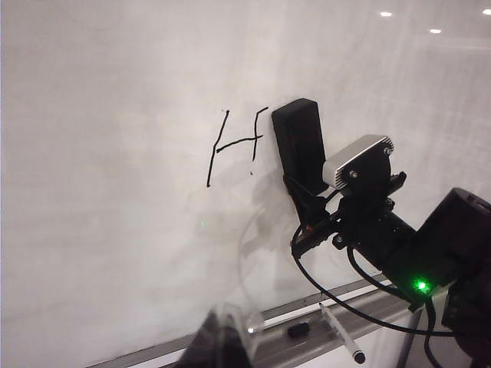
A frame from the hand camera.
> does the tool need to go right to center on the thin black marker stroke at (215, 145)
No.
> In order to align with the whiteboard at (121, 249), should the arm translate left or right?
Left.
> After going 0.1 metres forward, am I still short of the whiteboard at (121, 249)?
Yes.
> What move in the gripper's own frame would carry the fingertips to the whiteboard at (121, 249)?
128 millimetres to the left, 155 millimetres down, 219 millimetres forward.
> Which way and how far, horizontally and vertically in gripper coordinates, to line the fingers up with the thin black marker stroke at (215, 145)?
33 millimetres to the left, 66 millimetres down.
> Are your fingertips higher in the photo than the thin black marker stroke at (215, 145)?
No.
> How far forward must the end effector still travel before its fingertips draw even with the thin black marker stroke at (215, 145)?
287 millimetres.
